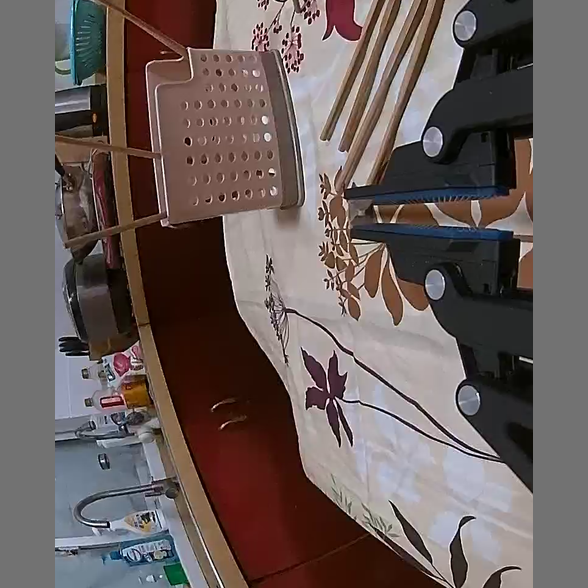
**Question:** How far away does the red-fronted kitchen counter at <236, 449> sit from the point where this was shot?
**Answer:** 78.8 centimeters

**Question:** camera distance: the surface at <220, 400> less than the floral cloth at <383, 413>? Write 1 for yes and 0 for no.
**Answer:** 0

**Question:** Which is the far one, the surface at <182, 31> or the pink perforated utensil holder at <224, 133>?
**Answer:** the surface at <182, 31>

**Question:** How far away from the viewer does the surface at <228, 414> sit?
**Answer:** 86.4 centimeters

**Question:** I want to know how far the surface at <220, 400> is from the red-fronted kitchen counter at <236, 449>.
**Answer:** 14.8 centimeters

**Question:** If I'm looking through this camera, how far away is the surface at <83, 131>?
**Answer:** 80.6 centimeters

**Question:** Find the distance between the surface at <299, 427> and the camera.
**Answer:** 55.7 centimeters

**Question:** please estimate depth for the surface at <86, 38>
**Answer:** 73.6 centimeters

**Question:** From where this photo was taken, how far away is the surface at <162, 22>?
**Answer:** 60.8 centimeters

